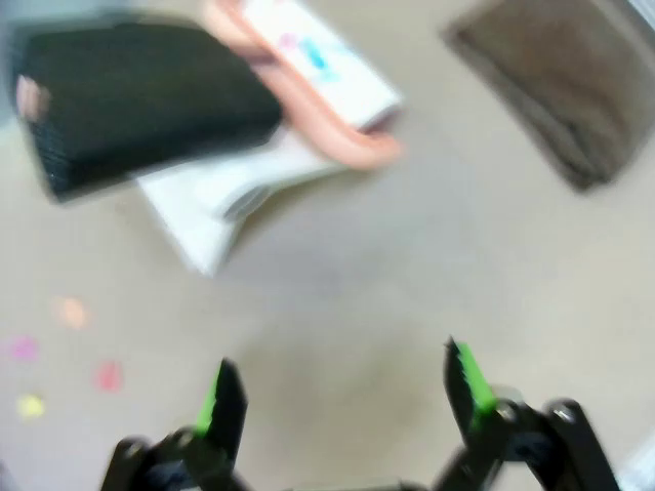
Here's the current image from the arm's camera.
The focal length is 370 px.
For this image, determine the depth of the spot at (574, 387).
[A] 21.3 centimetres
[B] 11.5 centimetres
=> A
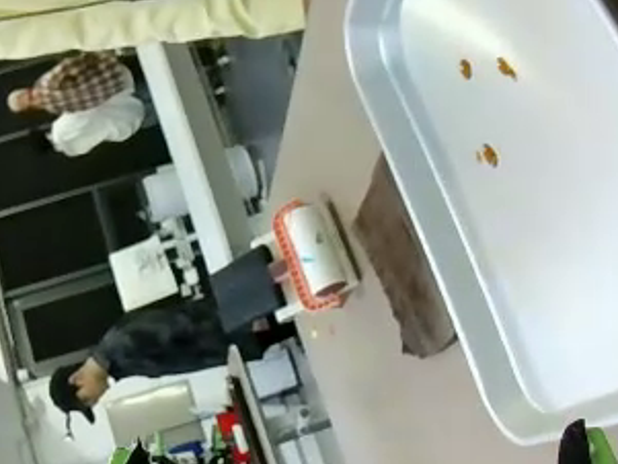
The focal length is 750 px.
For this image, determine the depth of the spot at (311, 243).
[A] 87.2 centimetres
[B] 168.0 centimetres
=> A
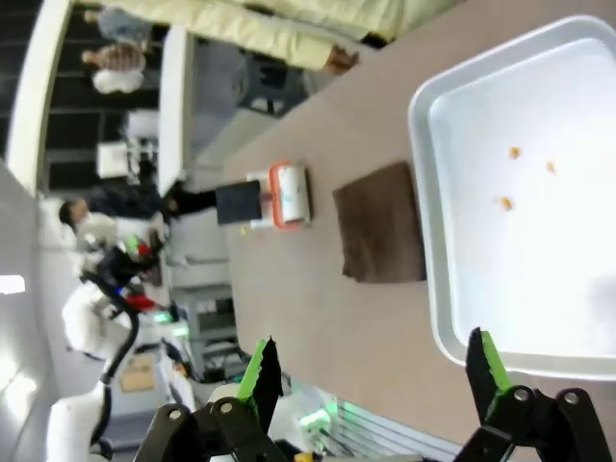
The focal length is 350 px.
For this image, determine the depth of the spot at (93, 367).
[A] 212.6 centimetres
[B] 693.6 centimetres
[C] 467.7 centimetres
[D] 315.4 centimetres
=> C
